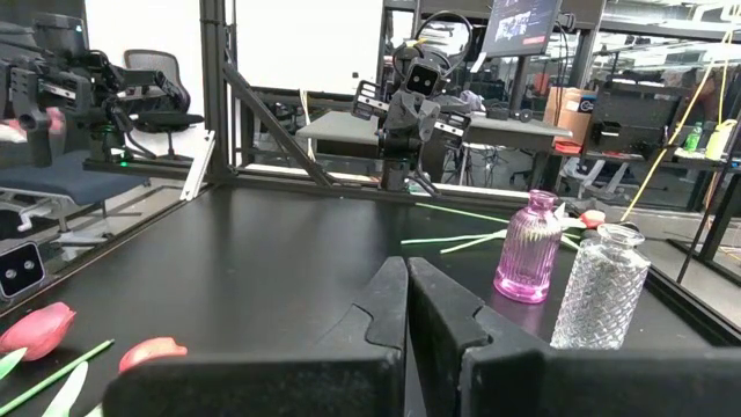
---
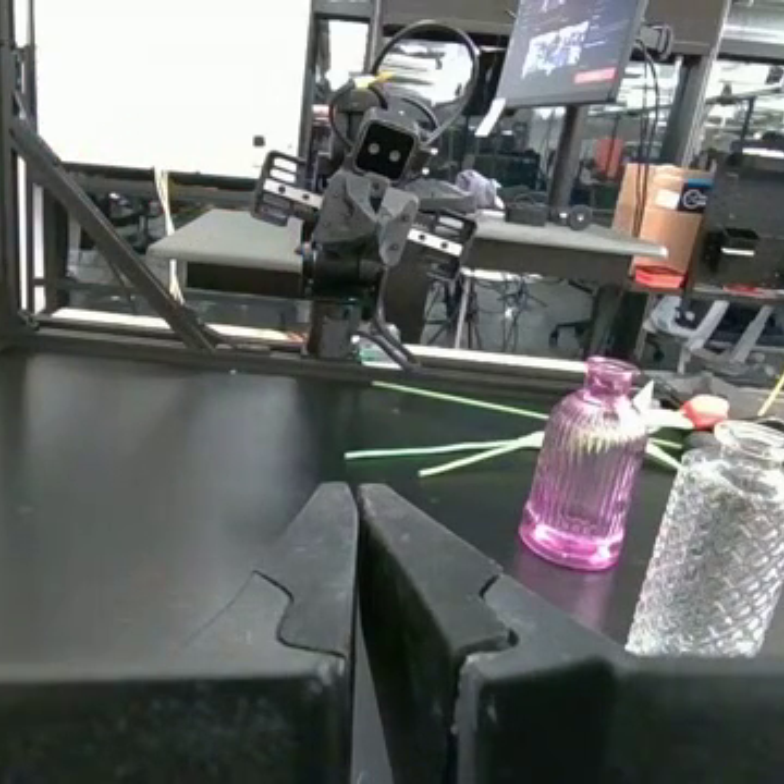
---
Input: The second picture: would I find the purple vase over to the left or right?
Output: right
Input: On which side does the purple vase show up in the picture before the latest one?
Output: right
